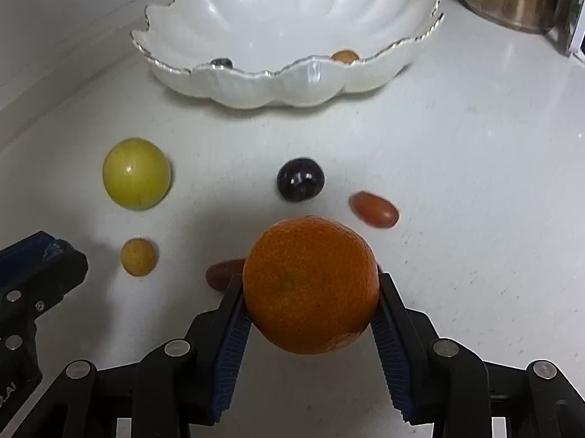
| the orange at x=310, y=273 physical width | 3.9 centimeters |
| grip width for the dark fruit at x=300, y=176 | 2.8 centimeters |
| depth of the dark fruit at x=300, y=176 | 20.3 centimeters |
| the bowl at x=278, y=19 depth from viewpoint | 36.8 centimeters |
